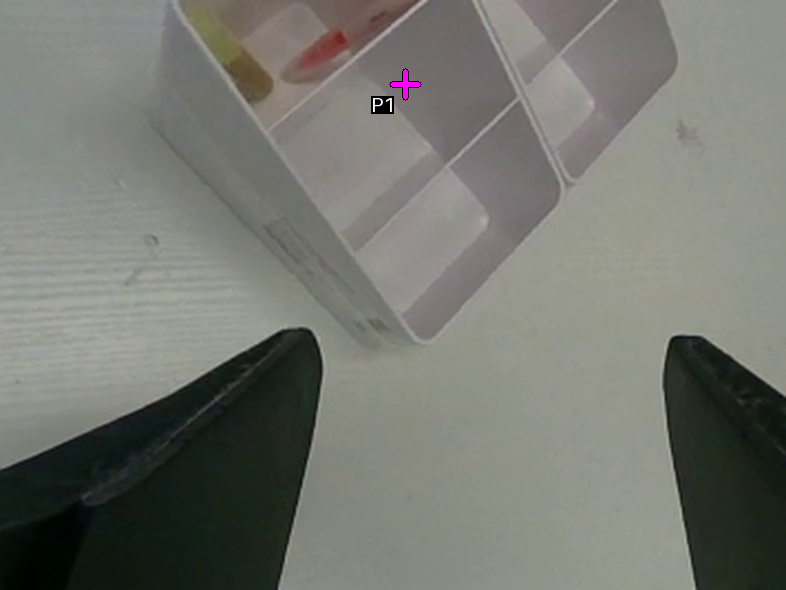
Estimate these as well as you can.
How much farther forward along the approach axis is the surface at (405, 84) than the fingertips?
About 22.2 centimetres

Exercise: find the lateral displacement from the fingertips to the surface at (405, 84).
Left: 4.9 centimetres

